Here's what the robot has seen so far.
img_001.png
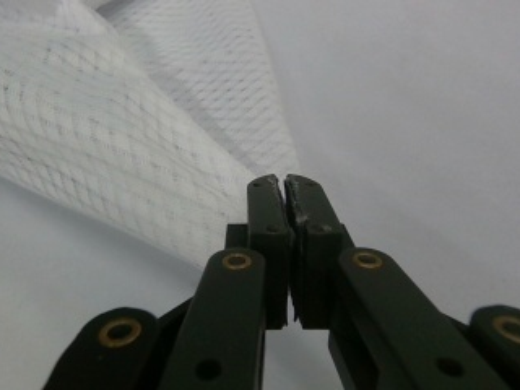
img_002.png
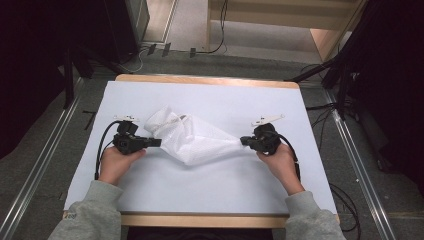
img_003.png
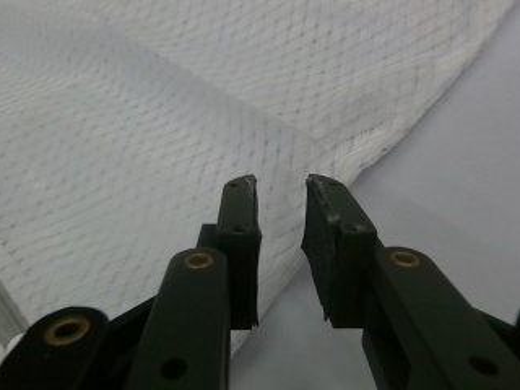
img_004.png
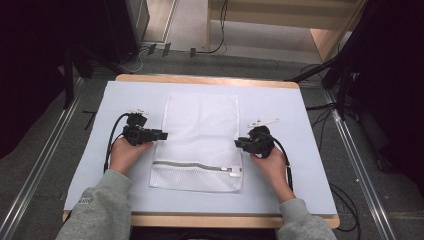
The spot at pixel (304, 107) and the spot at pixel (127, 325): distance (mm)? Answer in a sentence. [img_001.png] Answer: As the crow flies, the spot at pixel (304, 107) to the spot at pixel (127, 325) is 137 millimetres.
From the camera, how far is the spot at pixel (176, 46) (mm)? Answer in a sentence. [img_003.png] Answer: The distance from the camera to the spot at pixel (176, 46) is 180 millimetres.
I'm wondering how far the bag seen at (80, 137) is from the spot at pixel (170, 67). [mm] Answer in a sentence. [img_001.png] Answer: The spot at pixel (170, 67) and the bag seen at (80, 137) are 65 millimetres apart.
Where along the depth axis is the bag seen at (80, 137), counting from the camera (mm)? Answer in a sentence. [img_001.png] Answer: Relative to the camera, the bag seen at (80, 137) sits at a depth of 137 millimetres.
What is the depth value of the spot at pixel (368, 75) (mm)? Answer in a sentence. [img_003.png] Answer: The range from the camera to the spot at pixel (368, 75) is 152 millimetres.
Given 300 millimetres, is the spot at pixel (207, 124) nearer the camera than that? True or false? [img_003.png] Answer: true
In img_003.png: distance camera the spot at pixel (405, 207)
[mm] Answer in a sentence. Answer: From the lens, the spot at pixel (405, 207) is about 125 millimetres away.
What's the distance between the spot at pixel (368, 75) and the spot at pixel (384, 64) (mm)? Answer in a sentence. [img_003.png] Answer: As the crow flies, the spot at pixel (368, 75) to the spot at pixel (384, 64) is 9 millimetres.
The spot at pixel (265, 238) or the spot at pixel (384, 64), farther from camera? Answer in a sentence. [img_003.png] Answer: Depth comparison of the spot at pixel (265, 238) and the spot at pixel (384, 64): the farther is the spot at pixel (384, 64).
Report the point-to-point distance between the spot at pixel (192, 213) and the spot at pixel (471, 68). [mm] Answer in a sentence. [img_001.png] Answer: From the spot at pixel (192, 213) to the spot at pixel (471, 68) it is 150 millimetres.
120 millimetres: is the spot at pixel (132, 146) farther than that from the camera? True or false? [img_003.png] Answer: true
